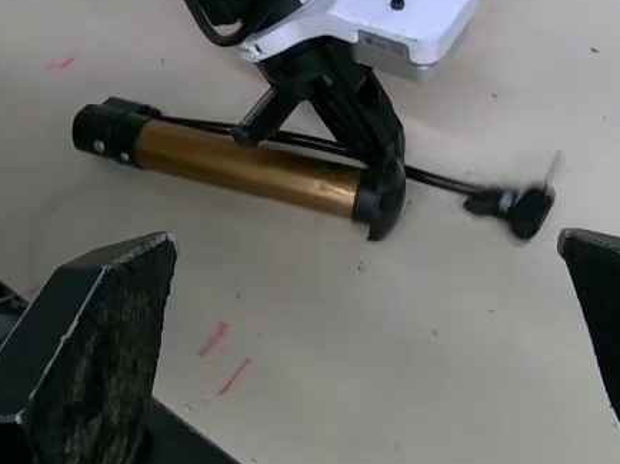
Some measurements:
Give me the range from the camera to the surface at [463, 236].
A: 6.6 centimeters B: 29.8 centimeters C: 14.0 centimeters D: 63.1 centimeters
B
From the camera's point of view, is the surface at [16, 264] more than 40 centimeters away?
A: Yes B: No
B
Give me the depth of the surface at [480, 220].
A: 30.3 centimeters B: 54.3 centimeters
A
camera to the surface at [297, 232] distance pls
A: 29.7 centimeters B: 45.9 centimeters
A
